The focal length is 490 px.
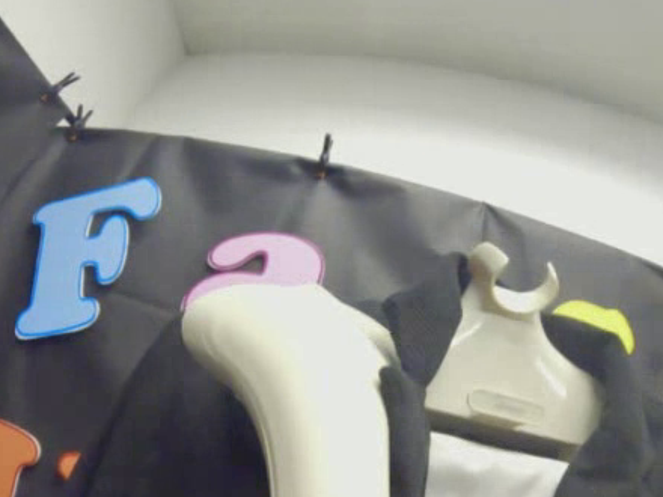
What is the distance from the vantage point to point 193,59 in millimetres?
2040

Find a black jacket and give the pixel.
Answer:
[163,476]

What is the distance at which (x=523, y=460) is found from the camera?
8.44 inches

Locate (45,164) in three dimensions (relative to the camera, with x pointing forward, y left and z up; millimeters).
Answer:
(916, 588, 243)

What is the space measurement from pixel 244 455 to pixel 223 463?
11 mm

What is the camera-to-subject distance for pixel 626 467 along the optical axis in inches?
7.92

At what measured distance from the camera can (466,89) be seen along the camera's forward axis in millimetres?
1660

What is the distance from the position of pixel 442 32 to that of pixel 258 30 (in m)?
0.743

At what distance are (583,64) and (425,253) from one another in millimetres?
1396

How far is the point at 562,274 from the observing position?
0.821 metres

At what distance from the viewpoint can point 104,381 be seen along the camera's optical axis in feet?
2.129

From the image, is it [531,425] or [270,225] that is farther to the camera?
[270,225]

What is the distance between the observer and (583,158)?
1.371 m

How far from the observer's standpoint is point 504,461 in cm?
21.2

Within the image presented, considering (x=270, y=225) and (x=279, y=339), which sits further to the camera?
(x=270, y=225)

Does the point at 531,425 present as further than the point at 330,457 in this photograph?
Yes

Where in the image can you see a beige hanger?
(501, 380)

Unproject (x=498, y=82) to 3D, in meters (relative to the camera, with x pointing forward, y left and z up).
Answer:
(1.706, -0.598, 0.757)

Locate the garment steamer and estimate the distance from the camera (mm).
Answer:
(306, 491), 106 mm

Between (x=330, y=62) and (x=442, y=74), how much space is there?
44.5 cm
